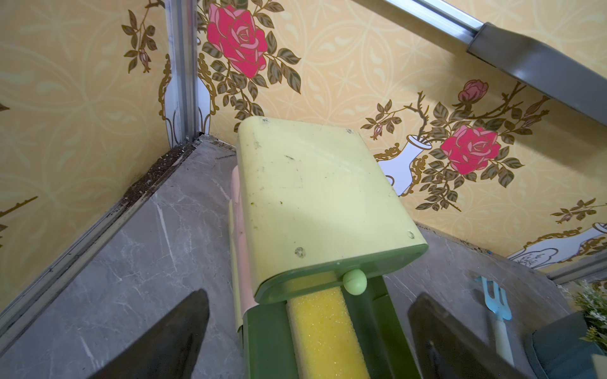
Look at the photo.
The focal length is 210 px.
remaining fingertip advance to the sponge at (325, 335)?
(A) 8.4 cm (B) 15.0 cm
A
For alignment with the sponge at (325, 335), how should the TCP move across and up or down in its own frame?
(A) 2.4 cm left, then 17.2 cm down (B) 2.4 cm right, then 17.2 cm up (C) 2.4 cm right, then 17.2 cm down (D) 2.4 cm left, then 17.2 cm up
C
